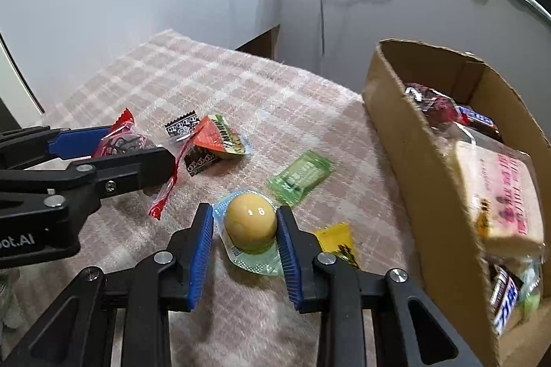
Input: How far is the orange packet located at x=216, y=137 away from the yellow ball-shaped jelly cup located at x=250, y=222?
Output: Roughly 7.0 centimeters.
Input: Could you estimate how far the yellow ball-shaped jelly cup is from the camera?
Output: Roughly 11.2 centimeters.
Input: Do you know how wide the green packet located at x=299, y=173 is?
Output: Roughly 2.3 centimeters.
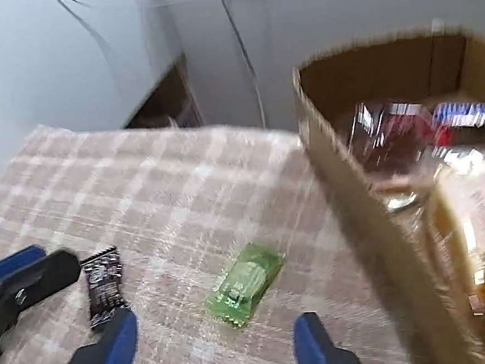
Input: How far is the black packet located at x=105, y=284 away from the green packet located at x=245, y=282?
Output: Roughly 8.6 centimeters.
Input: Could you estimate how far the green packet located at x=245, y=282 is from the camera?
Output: Roughly 17.9 centimeters.
